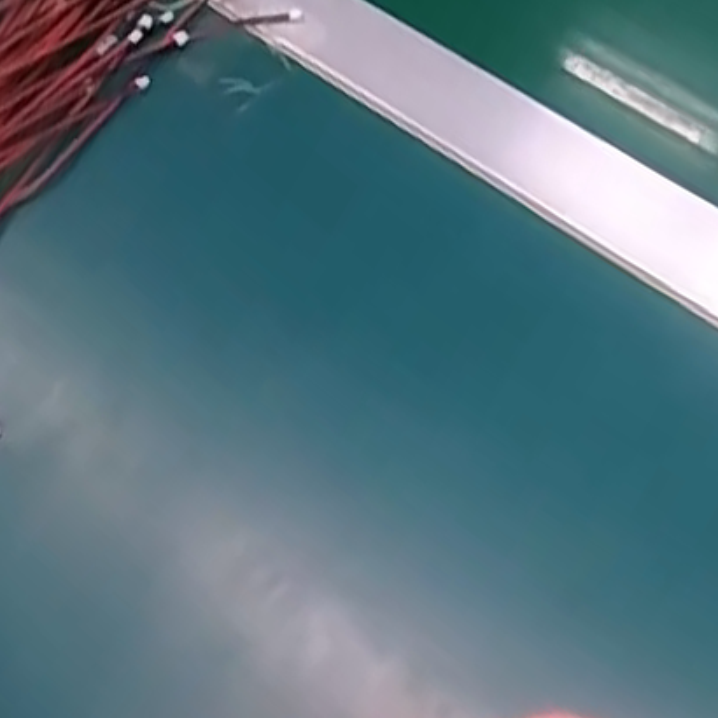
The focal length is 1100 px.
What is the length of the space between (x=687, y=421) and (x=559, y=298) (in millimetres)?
59

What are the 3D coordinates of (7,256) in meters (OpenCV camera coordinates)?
(-0.122, -0.036, 0.377)

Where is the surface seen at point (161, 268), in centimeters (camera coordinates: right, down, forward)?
(-6.7, -3.1, 37.3)

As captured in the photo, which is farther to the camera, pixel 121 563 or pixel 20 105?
pixel 20 105

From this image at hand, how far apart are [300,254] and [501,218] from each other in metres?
0.075

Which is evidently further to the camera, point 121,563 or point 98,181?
point 98,181

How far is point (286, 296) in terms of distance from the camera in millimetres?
377

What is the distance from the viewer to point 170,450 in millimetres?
342

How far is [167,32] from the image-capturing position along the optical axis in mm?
421

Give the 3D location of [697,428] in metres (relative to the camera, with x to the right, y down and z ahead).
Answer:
(0.111, 0.022, 0.367)

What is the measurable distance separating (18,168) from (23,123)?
0.060 ft

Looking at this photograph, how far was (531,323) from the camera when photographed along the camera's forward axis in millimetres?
383

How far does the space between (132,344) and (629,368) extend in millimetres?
165

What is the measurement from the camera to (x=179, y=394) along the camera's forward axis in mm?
351

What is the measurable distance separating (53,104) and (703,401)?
0.824 ft

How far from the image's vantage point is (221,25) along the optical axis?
0.425 metres

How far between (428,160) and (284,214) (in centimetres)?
5.9

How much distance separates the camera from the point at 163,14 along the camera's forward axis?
42.5 centimetres

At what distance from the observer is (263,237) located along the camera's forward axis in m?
0.386

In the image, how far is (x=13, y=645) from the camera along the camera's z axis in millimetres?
316
